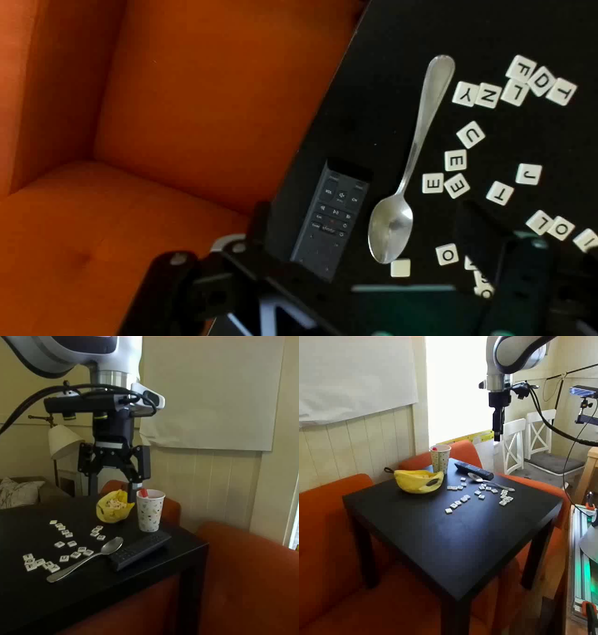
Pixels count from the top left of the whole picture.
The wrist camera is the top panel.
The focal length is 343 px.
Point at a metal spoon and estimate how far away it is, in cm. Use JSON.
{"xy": [392, 226], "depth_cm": 32.7}
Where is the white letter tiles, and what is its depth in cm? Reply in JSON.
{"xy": [455, 160], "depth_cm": 32.0}
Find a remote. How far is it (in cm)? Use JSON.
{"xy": [330, 219], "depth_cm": 32.1}
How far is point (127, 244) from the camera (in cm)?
62.0
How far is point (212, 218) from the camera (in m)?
0.754
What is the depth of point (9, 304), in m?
0.490
